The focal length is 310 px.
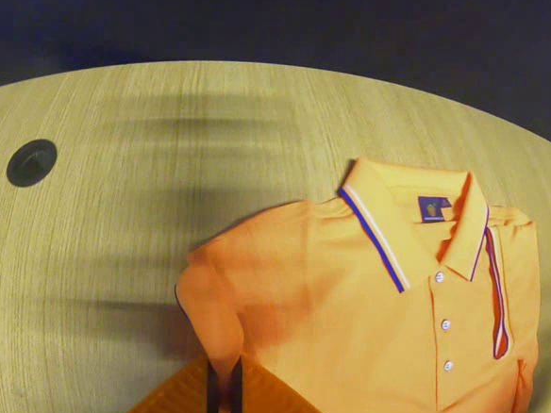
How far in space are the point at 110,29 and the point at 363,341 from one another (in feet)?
1.270

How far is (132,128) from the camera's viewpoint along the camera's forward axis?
9.96 inches

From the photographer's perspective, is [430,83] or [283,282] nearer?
[283,282]

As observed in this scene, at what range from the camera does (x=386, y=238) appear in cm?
23.5

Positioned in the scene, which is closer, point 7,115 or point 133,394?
point 133,394

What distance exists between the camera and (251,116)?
0.284 metres

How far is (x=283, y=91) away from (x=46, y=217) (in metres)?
0.271

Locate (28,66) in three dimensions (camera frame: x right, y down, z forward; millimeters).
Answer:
(-272, -203, 228)

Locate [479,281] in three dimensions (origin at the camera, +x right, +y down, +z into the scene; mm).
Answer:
(211, 76, 245)

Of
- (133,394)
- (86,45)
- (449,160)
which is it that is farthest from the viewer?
(449,160)

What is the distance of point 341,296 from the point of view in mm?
210

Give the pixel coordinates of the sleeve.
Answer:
(210, 305)

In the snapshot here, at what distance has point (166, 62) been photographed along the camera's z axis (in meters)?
0.294

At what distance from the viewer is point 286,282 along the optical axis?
20.8 cm

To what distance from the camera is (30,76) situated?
0.248m

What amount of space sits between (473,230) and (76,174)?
0.380m

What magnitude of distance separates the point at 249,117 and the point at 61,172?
186 millimetres

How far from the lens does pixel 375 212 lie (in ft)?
0.794
